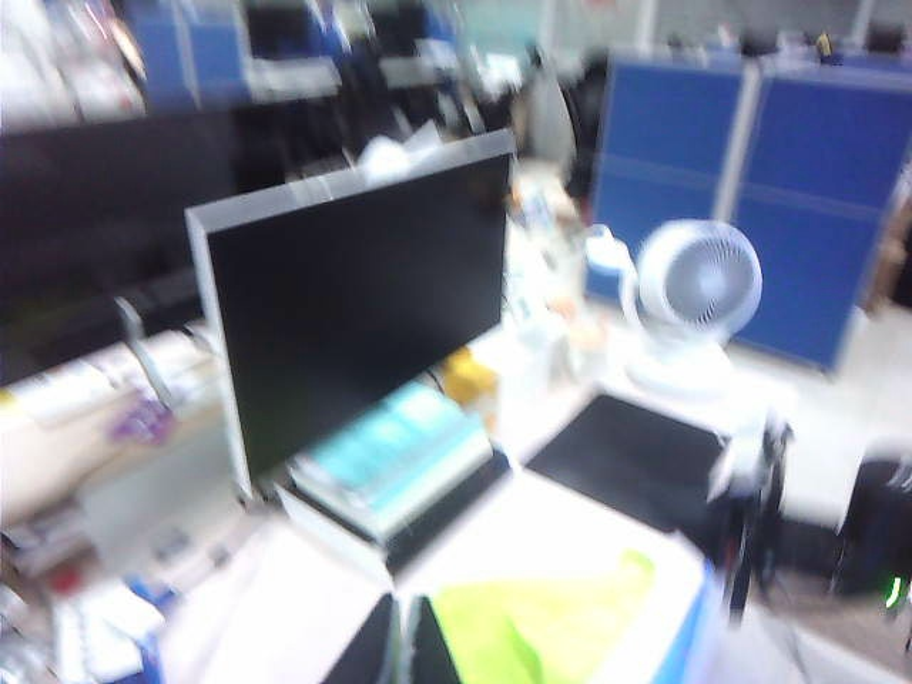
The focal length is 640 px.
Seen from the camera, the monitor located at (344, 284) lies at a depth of 76.0 centimeters.
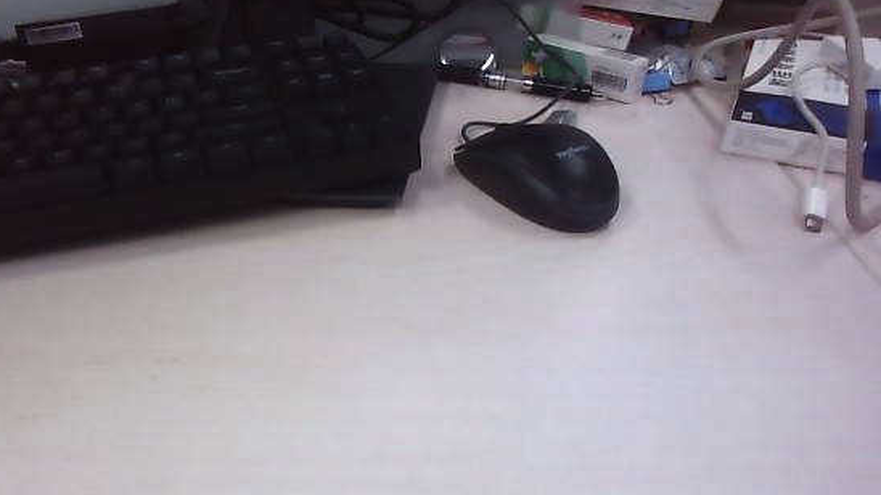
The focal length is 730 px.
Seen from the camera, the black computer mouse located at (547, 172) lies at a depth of 38.5 centimeters.
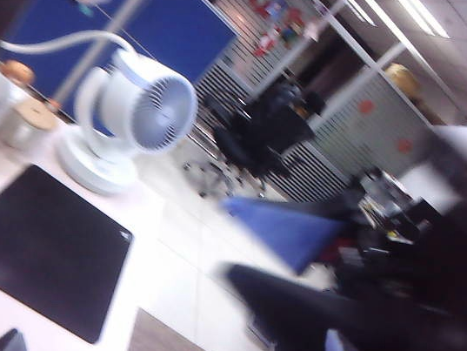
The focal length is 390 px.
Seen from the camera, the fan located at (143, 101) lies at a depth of 83.8 centimeters.
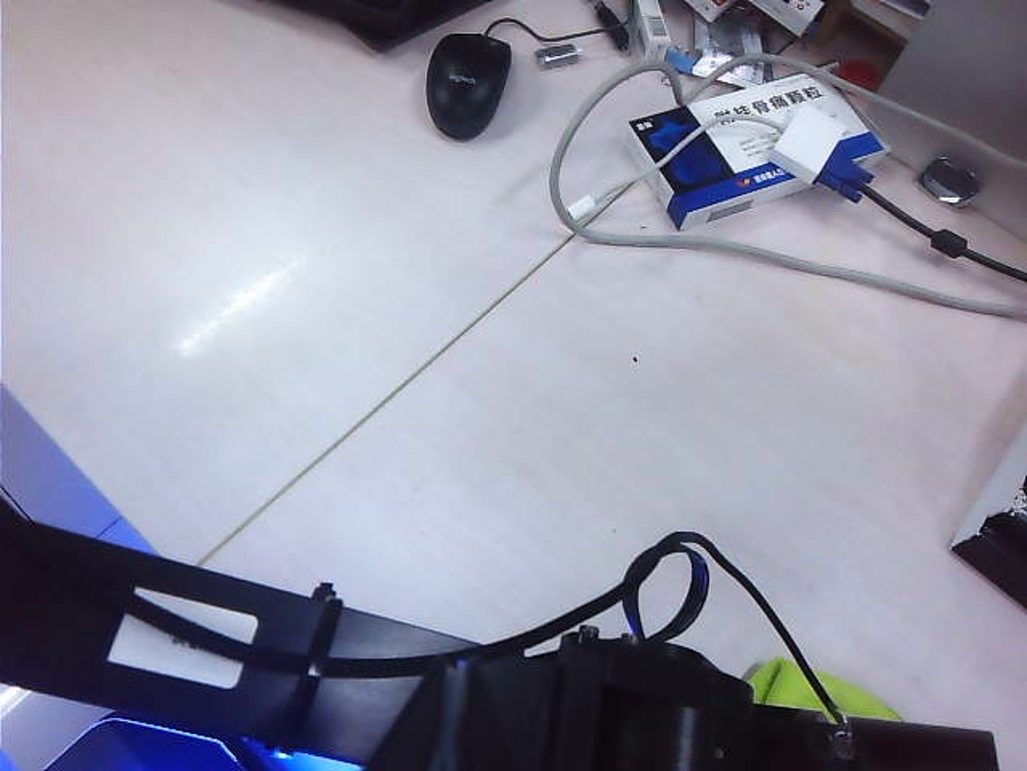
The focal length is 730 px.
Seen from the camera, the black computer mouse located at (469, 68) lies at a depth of 56.3 centimeters.
